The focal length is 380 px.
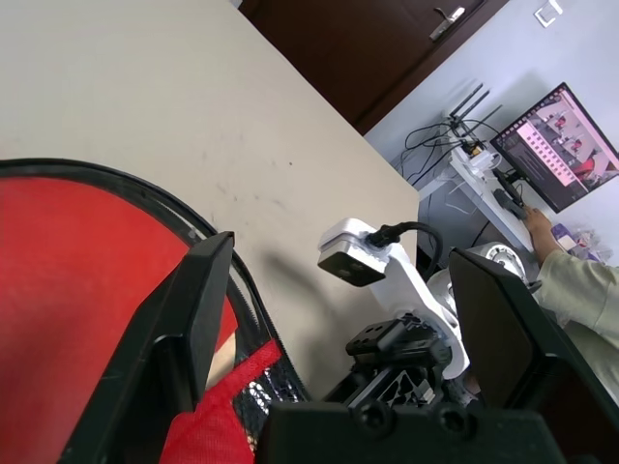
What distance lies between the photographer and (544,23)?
1757mm

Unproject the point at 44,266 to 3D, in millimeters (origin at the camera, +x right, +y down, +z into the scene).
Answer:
(-121, 15, 173)

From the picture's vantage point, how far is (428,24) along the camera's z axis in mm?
1894

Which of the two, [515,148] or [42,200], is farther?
[515,148]

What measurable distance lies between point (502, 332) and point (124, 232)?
194 millimetres

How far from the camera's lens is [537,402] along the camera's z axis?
0.269 feet

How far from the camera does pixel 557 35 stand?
1.758m

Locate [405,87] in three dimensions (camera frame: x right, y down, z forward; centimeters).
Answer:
(51.4, -78.5, 203.7)

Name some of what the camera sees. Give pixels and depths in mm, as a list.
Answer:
- monitor (563, 135): 1773 mm

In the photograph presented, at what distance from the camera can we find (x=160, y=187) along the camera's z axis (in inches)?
11.12

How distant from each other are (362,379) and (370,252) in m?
0.088

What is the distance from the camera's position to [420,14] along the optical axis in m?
1.882

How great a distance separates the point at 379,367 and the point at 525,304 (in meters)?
0.183

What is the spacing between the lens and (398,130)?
2.141m

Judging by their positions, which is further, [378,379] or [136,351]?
[378,379]

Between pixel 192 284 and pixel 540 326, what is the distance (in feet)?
0.260

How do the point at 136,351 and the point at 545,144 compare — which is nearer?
the point at 136,351

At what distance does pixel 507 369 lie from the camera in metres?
0.088
